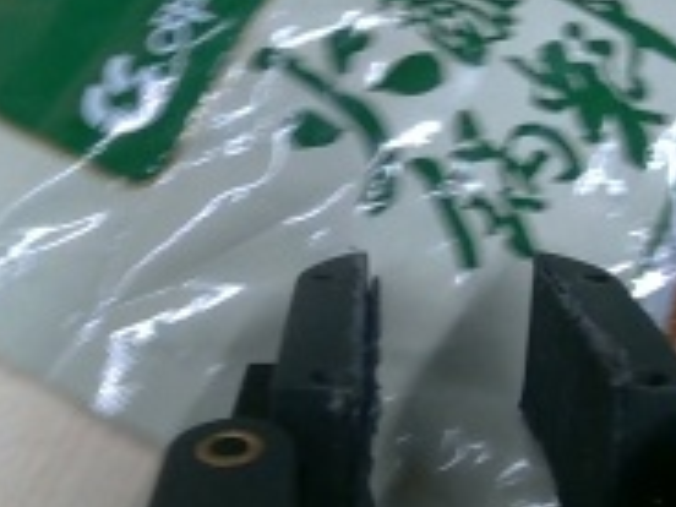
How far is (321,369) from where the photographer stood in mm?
75

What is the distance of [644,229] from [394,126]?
0.125 feet

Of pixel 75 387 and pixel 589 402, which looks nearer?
pixel 589 402

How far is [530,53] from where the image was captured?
11.9cm

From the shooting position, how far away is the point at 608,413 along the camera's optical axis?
70 mm

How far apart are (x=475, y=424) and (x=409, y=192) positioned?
0.111 feet

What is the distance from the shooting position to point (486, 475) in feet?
0.352

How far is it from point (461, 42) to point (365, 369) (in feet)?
0.203

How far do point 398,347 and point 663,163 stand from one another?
0.045m

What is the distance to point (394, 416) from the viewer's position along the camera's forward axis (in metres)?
0.109

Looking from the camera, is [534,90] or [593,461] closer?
[593,461]

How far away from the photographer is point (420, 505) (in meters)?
0.108

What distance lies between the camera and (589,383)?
0.075m

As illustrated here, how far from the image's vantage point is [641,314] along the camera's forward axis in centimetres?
7.9

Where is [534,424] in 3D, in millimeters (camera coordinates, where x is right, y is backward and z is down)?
(26, -102, 22)

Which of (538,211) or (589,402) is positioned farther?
(538,211)

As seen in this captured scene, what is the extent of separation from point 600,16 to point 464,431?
0.217 feet

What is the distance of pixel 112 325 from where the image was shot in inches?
4.56

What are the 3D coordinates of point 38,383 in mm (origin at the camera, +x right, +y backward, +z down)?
(-43, -117, 19)

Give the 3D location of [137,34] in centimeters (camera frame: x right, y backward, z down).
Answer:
(-3.0, -12.3, -3.3)
